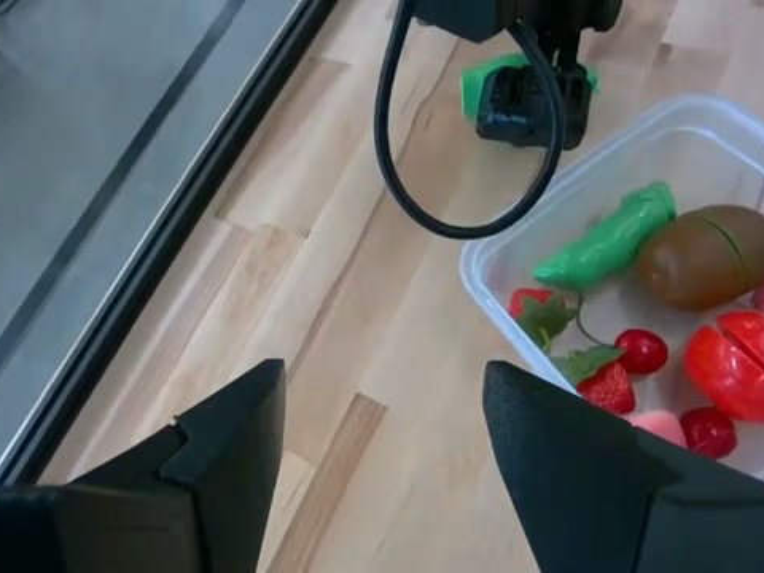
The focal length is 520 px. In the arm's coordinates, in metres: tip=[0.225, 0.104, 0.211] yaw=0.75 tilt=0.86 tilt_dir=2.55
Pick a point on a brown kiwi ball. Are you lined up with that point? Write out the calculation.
Brown kiwi ball: pixel (710, 255)
Going straight down, the gripper lands at: (453, 493)
Gap right in the image ≈ 0.144 m
Gap up in the image ≈ 0.105 m
Image right, in the arm's axes = (cos(yaw), sin(yaw)) = (cos(0.75), sin(0.75)) = (0.732, 0.682)
Image up, in the arm's axes = (-sin(yaw), cos(yaw)) = (-0.682, 0.732)
Move = gap right · image right + gap up · image up = 0.144 · (0.732, 0.682) + 0.105 · (-0.682, 0.732) = (0.034, 0.175) m
Target = tip + move = (0.225, 0.104) + (0.034, 0.175) = (0.259, 0.279) m
Length of the move = √(0.034² + 0.175²) = 0.178 m
Lined up (within 0.02 m)? 0.178 ≥ 0.02, so no
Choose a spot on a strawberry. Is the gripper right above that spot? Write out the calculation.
Strawberry: pixel (710, 436)
Going straight down, the gripper lands at: (453, 493)
Gap right in the image ≈ 0.129 m
Gap up in the image ≈ 0.020 m
Image right, in the arm's axes = (cos(yaw), sin(yaw)) = (cos(0.75), sin(0.75)) = (0.732, 0.682)
Image up, in the arm's axes = (-sin(yaw), cos(yaw)) = (-0.682, 0.732)
Move = gap right · image right + gap up · image up = 0.129 · (0.732, 0.682) + 0.020 · (-0.682, 0.732) = (0.081, 0.103) m
Target = tip + move = (0.225, 0.104) + (0.081, 0.103) = (0.306, 0.207) m
Length of the move = √(0.081² + 0.103²) = 0.131 m
Lined up (within 0.02 m)? 0.131 ≥ 0.02, so no
